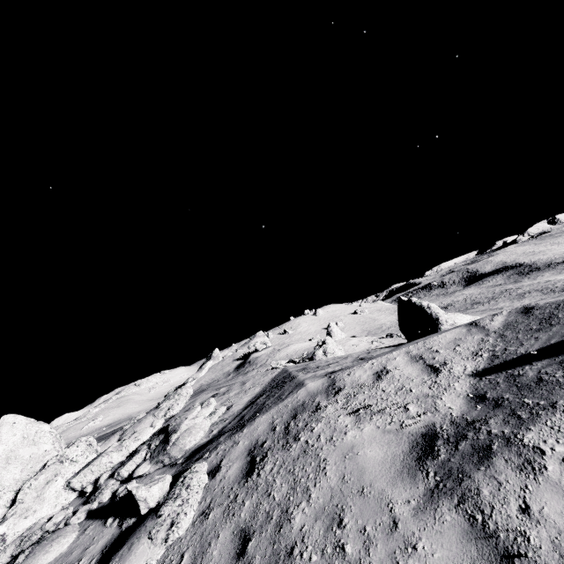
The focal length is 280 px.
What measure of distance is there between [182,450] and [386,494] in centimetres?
527

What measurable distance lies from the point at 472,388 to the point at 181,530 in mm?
5372

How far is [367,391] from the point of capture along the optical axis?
5793mm

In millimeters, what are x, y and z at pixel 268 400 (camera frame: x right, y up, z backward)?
(-390, -3382, -8047)

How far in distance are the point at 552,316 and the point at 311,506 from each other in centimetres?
608

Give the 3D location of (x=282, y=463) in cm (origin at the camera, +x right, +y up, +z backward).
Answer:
(1, -314, -486)

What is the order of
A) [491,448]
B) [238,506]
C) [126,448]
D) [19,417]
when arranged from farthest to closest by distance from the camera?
1. [19,417]
2. [126,448]
3. [238,506]
4. [491,448]

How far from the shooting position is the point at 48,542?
6020 mm

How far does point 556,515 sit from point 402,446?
175 centimetres

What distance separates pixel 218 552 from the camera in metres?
3.91

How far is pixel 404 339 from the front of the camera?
31.4 meters

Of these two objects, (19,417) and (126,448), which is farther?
(19,417)

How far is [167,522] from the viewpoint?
4703 millimetres

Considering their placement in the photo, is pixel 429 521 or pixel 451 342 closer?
pixel 429 521

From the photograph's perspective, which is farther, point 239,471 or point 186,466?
point 186,466

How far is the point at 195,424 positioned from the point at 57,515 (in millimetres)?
3960

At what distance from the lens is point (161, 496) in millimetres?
5371

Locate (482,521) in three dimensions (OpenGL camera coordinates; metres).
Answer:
(1.93, -2.31, -2.72)

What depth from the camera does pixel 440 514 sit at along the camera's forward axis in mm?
2947

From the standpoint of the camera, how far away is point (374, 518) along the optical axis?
10.6ft

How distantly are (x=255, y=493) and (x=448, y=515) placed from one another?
2.90 meters

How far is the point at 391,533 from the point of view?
3006 millimetres

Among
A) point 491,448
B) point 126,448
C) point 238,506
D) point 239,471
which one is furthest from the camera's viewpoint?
point 126,448
